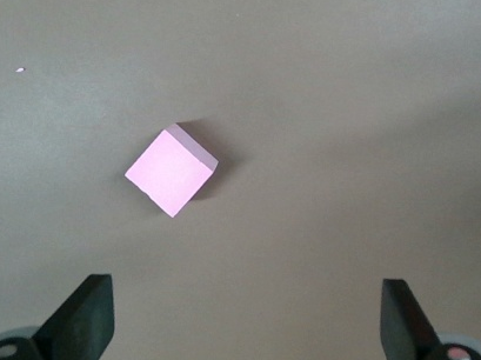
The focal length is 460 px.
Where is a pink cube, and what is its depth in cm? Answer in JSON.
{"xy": [174, 166], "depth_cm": 43.2}
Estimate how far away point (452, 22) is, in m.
0.485
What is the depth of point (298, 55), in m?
0.484
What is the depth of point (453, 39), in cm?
48.7
